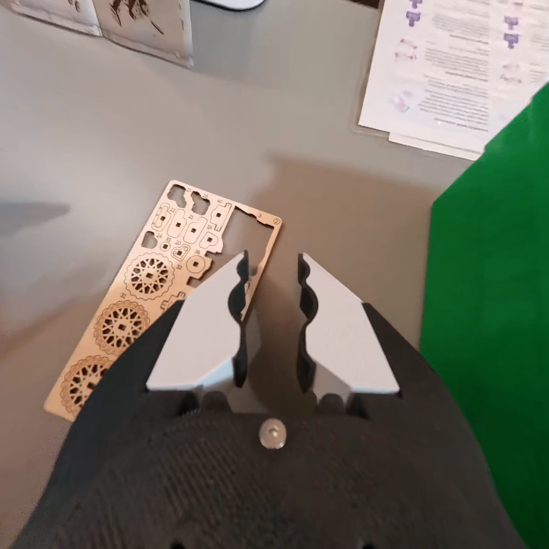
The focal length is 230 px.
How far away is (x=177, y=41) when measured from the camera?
0.625ft

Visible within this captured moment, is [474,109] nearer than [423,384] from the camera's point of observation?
No

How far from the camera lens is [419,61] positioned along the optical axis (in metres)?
0.216

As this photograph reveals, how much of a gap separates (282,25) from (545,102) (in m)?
0.236

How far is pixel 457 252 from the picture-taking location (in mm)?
135

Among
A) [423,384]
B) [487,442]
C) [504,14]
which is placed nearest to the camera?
[423,384]

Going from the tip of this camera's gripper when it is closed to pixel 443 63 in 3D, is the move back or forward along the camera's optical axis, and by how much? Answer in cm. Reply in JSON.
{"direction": "forward", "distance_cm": 6.4}

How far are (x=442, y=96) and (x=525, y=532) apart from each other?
0.933ft

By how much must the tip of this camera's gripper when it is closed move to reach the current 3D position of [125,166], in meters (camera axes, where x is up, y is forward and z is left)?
(0.069, 0.026, 0.116)

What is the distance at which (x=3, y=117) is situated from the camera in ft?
0.608

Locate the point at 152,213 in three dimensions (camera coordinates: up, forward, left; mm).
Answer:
(44, 168, 89)

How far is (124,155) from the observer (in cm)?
18.1

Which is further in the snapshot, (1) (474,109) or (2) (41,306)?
(1) (474,109)

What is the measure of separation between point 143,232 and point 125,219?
0.019 m

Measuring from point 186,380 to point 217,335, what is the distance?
0.017 m

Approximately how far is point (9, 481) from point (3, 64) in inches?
12.44

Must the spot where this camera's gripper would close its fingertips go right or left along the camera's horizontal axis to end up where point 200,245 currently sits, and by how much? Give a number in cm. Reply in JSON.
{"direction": "left", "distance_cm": 5.3}

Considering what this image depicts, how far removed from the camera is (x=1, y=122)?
0.184 m

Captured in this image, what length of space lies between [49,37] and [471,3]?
41.4 cm

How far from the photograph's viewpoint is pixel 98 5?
7.55 inches

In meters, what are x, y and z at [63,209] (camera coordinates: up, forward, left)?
(0.048, 0.168, 0.154)

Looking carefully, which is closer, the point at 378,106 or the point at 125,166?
the point at 125,166

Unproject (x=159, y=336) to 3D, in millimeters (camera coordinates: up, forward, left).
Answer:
(-21, 77, 38)

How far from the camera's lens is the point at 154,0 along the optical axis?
17.5 cm

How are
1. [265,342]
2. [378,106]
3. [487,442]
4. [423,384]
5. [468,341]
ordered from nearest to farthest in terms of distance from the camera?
1. [423,384]
2. [487,442]
3. [468,341]
4. [265,342]
5. [378,106]

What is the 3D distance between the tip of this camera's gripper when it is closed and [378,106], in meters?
0.167

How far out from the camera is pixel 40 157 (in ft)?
0.584
